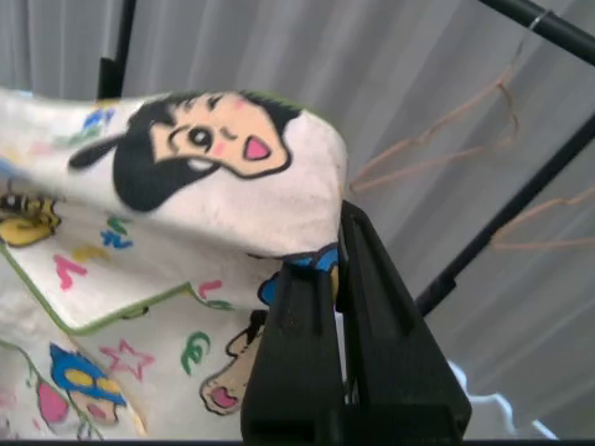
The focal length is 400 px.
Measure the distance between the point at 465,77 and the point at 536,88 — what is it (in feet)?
0.550

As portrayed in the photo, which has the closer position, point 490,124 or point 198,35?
point 490,124

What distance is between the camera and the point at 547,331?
1233mm

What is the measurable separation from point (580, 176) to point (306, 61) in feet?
2.629

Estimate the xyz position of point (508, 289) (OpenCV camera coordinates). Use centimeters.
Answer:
(65.0, 20.4, 122.5)

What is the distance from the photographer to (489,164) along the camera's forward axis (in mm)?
1094

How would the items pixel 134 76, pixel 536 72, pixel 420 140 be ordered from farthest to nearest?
pixel 134 76 > pixel 420 140 > pixel 536 72

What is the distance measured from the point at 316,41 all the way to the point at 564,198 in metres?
0.801

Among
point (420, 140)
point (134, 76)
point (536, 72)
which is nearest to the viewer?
point (536, 72)

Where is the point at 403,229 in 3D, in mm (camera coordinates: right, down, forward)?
(339, 22, 1284)

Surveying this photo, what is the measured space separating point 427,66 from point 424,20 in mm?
112

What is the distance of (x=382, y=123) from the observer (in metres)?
1.181

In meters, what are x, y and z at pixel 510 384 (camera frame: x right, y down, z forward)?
(0.748, 0.570, 1.396)

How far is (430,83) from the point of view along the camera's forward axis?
1.073 meters

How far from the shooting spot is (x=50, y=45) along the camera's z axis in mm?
1508

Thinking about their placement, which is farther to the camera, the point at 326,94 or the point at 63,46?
the point at 63,46

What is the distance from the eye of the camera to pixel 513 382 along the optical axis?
1.384m

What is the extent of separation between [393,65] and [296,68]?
291 millimetres

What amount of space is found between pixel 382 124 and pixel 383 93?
8.9 centimetres

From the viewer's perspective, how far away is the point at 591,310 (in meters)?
1.141

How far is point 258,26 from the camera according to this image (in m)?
1.193

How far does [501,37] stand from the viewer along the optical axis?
95.6 centimetres

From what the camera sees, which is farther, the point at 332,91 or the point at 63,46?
the point at 63,46
